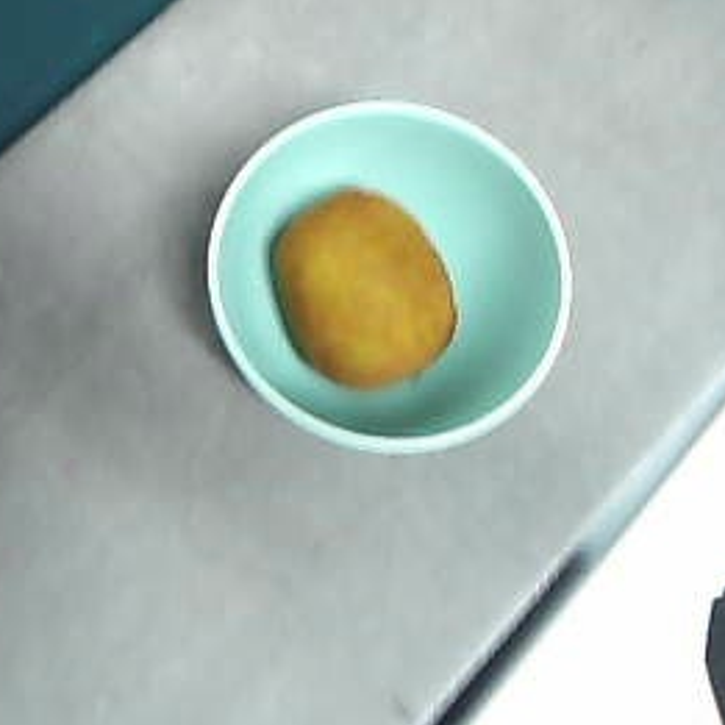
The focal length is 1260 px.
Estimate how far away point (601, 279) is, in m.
0.476
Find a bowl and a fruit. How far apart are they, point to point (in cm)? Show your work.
Bowl: pixel (518, 231), depth ≈ 43.5 cm
Fruit: pixel (359, 287), depth ≈ 42.2 cm
Gap across the image ≈ 5.9 cm
Depth gap = 43.5 − 42.2 = 1.3 cm
Straight-line distance = √(gap across the image² + depth gap²) = √(5.9² + 1.3²) = 6.0 cm
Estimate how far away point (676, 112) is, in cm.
49.8
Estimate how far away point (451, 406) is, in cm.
42.4
